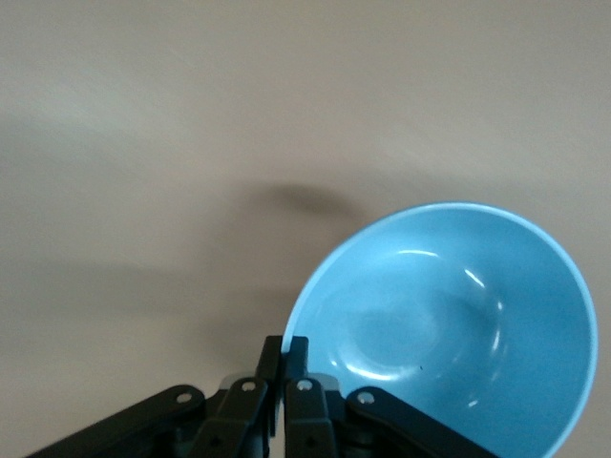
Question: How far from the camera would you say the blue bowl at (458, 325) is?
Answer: The camera depth at the blue bowl at (458, 325) is 189 millimeters.

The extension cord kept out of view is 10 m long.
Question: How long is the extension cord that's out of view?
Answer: 10 m

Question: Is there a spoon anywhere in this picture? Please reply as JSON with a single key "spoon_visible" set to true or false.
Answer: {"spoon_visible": false}

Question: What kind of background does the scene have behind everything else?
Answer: A plain, pale beige-grey surface

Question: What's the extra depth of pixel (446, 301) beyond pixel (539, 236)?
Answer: The range offset of pixel (446, 301) beyond pixel (539, 236) is 40 millimeters.

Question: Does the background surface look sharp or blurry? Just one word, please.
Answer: Blurry

